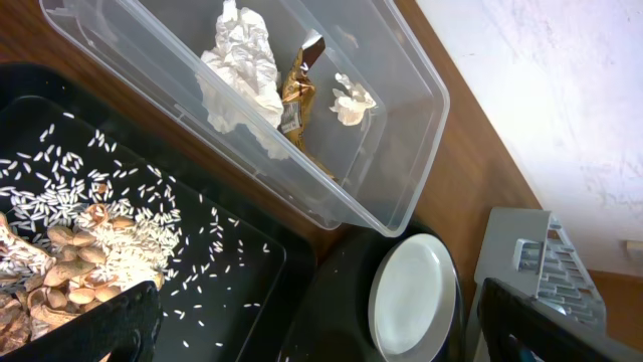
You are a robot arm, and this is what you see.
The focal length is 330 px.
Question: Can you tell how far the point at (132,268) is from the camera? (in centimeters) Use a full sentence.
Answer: Looking through the camera, the point at (132,268) is about 24.2 cm away.

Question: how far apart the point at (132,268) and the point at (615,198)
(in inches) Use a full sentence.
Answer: Between the point at (132,268) and the point at (615,198), the distance is 36.5 in.

